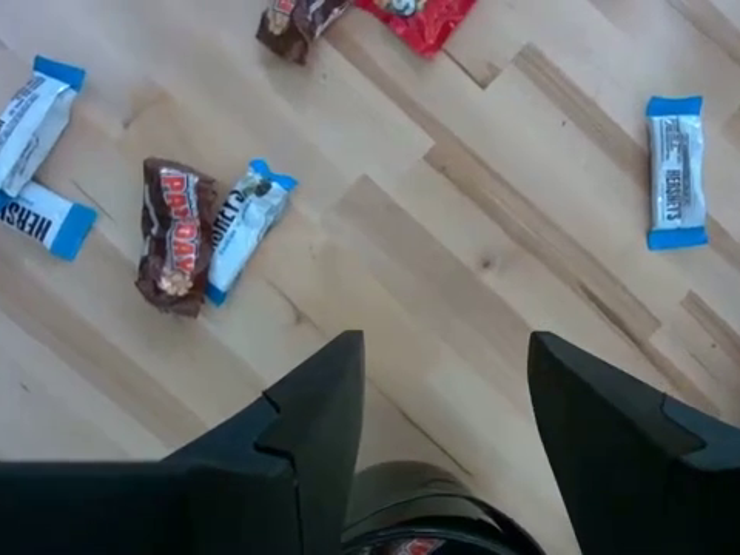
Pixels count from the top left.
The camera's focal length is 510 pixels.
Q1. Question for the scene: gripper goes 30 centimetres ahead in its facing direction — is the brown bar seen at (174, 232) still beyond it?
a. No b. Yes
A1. a. No

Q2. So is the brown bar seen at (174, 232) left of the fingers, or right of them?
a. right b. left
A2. b. left

